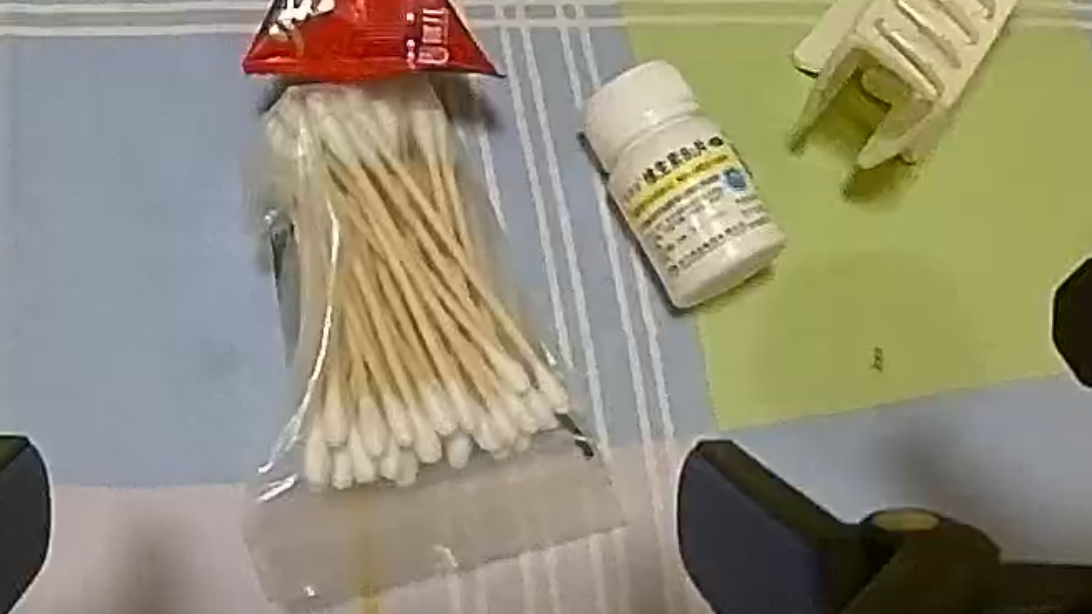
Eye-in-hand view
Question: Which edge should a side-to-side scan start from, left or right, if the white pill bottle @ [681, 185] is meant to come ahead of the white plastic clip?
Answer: left

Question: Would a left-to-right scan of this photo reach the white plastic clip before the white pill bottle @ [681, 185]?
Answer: no

